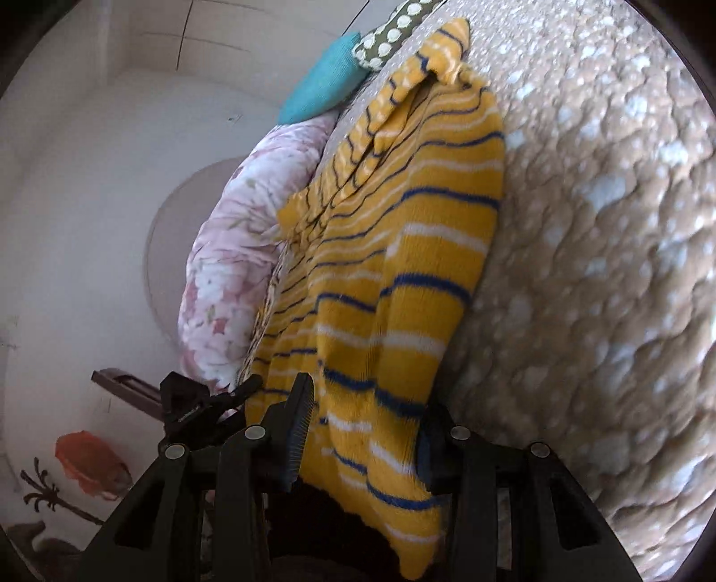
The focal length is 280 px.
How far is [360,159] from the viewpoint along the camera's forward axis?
0.880 ft

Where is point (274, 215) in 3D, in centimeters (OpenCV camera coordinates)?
(-22.1, -26.2, 72.0)

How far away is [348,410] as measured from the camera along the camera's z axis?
113 millimetres

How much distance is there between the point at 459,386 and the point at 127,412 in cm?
152.8

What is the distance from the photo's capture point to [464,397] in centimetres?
9.9

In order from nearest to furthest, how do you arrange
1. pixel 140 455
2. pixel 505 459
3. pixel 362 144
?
pixel 505 459 < pixel 362 144 < pixel 140 455

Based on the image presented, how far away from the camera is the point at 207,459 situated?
6.5 centimetres

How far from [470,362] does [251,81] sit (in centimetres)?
268.8

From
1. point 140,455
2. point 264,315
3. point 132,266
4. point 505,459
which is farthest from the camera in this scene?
point 132,266

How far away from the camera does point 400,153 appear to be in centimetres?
20.5

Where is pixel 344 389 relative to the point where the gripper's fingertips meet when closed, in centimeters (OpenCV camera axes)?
(-0.5, 0.0, -0.8)

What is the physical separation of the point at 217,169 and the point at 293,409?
1.96m

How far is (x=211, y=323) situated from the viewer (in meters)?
0.66

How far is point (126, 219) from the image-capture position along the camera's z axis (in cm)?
113.4

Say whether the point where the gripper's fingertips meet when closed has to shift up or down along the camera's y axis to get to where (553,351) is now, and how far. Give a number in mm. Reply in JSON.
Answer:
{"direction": "up", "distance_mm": 22}

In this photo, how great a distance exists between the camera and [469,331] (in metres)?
0.11

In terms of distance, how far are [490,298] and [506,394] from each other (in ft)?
0.13

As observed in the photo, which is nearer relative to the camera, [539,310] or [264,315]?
[539,310]

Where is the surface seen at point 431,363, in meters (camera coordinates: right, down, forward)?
(0.028, 0.020, 0.095)

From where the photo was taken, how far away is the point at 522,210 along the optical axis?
93 mm

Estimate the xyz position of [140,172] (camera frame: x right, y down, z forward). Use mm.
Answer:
(-1372, -877, 1204)

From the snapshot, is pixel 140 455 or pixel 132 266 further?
pixel 132 266

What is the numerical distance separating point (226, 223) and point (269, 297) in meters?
0.25

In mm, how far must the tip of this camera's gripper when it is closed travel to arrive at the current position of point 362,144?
244

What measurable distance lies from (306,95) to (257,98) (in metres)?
1.82

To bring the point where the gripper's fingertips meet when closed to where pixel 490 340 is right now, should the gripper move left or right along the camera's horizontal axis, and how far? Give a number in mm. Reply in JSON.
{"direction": "right", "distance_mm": 52}

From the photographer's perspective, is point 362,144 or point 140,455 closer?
point 362,144
